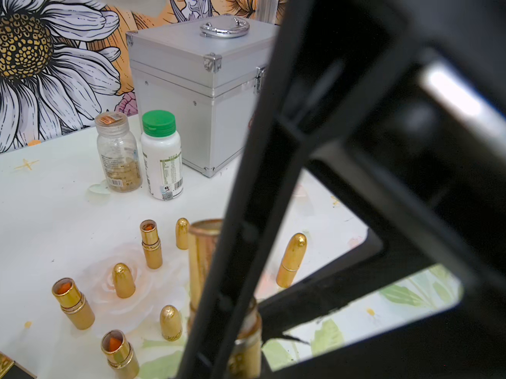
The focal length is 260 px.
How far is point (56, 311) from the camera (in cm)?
25.9
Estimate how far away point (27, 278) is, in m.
0.28
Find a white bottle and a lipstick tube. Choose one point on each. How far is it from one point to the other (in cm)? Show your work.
White bottle: pixel (160, 137), depth ≈ 31.8 cm
Lipstick tube: pixel (150, 237), depth ≈ 26.7 cm
Offset in the image plane ≈ 11.3 cm
Depth offset = 31.8 - 26.7 = 5.1 cm
Straight-line distance = √(offset in the image plane² + depth offset²) = √(11.3² + 5.1²) = 12.4 cm
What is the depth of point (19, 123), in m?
0.46
